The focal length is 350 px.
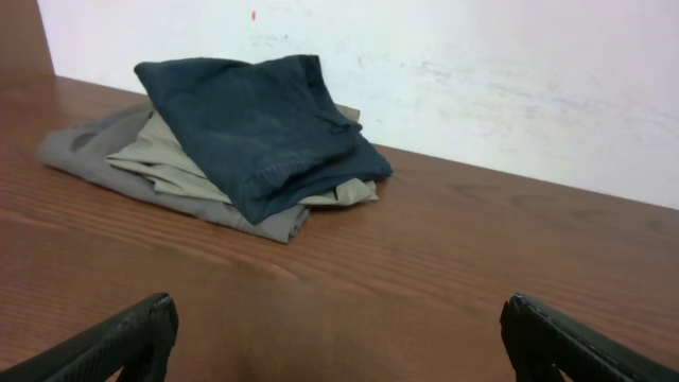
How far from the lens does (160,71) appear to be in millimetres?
421

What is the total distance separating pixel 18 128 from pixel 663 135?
0.952m

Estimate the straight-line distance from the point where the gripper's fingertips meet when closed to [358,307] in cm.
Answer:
22.0

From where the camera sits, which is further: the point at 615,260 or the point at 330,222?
the point at 615,260

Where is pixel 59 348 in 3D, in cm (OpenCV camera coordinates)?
(-5.1, 2.8, 6.2)

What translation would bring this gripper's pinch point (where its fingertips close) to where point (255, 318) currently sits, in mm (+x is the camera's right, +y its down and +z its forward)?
(-68, 67, 179)

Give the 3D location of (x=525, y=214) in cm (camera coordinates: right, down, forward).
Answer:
(27.0, 3.4, 50.4)

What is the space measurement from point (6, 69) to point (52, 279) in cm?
46.5

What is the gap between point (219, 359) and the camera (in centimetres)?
24.2

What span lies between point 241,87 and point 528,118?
455 mm

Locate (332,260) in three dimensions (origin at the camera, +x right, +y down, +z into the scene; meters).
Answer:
(-0.009, 0.069, 0.347)

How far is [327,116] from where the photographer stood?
1.605ft

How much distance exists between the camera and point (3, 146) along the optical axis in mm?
398

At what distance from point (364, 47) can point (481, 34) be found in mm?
173

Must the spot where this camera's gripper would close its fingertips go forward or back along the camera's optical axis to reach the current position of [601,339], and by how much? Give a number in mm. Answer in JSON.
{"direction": "back", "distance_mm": 24}

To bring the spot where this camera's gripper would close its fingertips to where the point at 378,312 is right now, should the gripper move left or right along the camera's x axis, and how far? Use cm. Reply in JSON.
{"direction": "right", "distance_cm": 3.3}

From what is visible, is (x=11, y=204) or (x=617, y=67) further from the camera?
(x=617, y=67)

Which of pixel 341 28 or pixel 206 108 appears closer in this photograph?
pixel 206 108

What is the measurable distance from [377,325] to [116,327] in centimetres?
24.9

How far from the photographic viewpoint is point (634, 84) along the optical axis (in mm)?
525

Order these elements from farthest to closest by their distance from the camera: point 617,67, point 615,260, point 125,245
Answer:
point 617,67
point 615,260
point 125,245

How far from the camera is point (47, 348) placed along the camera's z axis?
0.225 metres

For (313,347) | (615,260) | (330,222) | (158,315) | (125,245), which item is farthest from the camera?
(615,260)

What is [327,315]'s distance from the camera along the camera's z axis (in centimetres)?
29.0

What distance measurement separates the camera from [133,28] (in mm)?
540

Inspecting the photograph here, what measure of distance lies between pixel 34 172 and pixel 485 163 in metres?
0.640

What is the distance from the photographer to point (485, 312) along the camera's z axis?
1.075 ft
